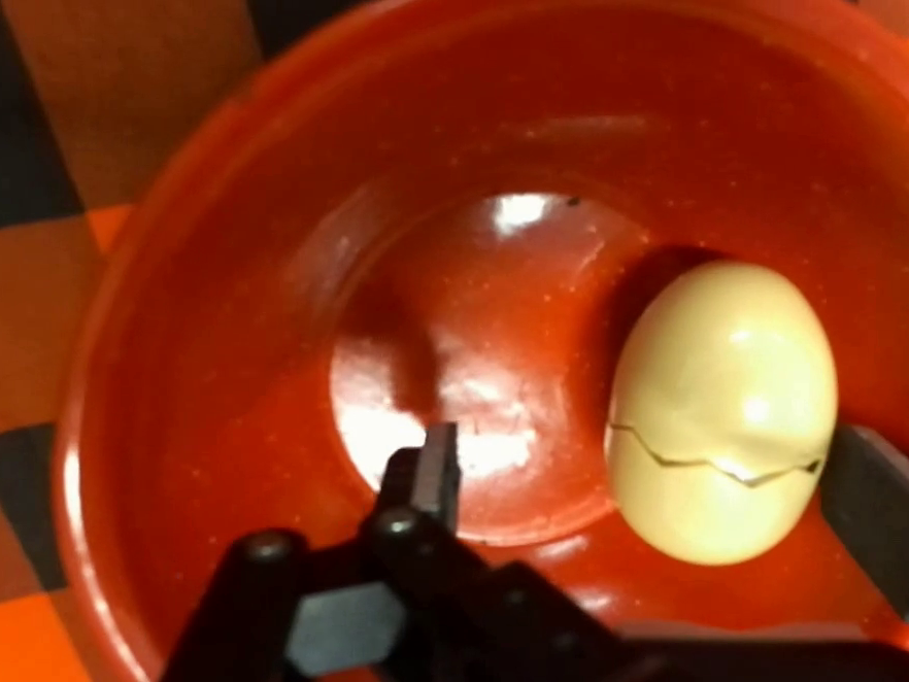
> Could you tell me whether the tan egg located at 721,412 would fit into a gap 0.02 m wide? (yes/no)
no
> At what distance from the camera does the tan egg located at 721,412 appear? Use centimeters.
14 cm
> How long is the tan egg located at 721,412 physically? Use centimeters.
6 cm
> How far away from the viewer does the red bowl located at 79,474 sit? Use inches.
5 in
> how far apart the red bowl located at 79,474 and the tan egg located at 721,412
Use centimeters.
11 cm
